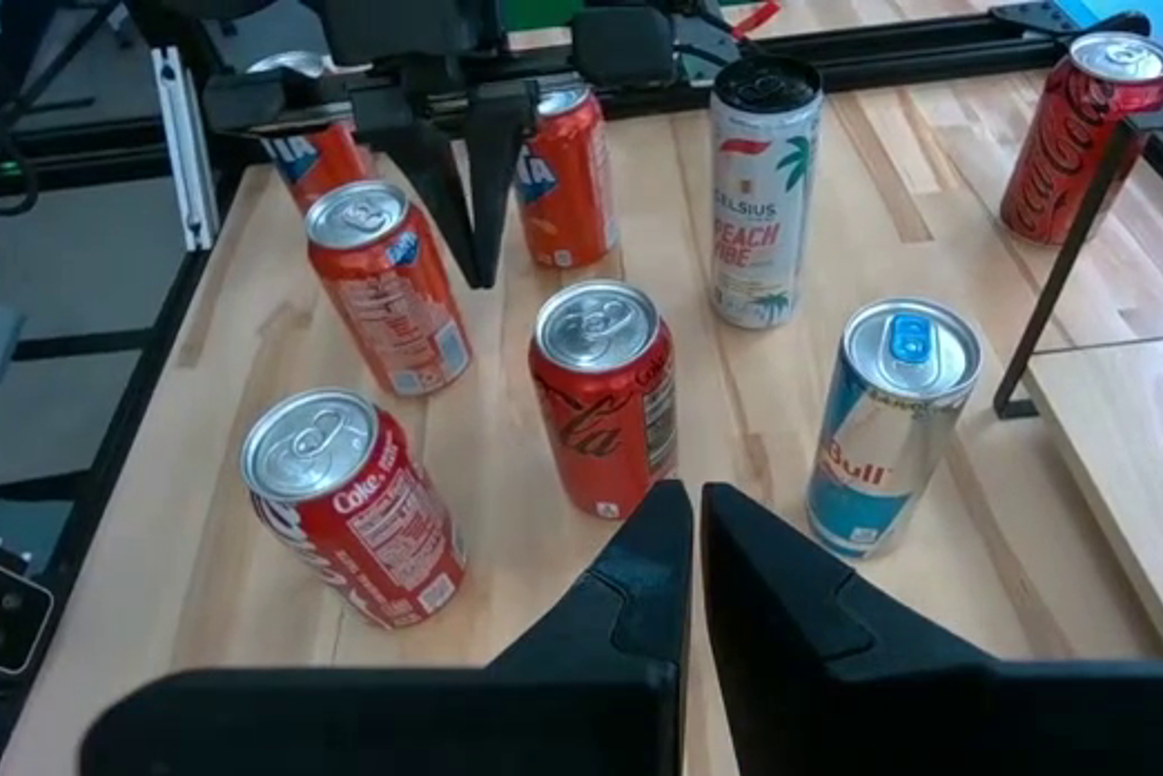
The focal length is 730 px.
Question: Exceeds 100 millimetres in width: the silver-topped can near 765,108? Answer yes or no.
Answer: no

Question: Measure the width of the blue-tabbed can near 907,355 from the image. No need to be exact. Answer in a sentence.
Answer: That'd be about 50 millimetres.

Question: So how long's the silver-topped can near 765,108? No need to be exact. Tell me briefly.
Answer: Around 156 millimetres, longest side.

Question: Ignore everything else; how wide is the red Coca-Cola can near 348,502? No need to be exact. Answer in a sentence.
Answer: I'd put it at 59 millimetres.

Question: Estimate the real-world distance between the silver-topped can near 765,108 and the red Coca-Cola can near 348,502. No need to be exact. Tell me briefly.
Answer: Straight line: 263 millimetres.

